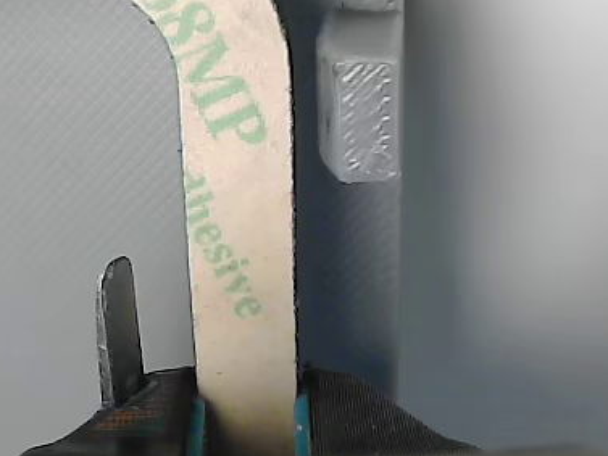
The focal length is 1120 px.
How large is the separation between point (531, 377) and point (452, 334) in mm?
18

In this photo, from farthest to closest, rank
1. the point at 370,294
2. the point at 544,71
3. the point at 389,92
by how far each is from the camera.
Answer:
1. the point at 544,71
2. the point at 370,294
3. the point at 389,92

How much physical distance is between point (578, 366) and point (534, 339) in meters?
0.010

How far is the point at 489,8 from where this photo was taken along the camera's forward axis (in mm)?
172

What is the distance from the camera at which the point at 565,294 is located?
0.192 metres

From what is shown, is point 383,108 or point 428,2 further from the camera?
point 428,2

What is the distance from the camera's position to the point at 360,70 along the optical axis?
0.103 meters

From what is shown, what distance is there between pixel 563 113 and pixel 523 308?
3.7cm

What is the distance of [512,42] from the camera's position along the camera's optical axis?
174 mm

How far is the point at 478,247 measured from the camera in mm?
190

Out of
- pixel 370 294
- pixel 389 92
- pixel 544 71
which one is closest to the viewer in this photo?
pixel 389 92

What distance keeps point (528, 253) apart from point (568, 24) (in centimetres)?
4.1

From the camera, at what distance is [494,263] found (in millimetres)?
191

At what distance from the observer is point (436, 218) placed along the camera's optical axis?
7.42 inches

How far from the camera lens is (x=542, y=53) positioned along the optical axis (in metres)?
0.174

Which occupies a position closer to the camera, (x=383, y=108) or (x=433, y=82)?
(x=383, y=108)

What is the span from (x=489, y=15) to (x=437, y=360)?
0.064 meters

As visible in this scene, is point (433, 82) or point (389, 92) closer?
point (389, 92)

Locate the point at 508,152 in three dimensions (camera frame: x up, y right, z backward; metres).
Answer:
(0.012, 0.034, -0.182)

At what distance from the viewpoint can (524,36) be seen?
6.83 inches

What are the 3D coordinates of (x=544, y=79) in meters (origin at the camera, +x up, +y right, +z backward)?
(0.024, 0.039, -0.176)

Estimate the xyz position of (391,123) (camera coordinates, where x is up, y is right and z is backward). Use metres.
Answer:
(0.010, 0.008, -0.105)
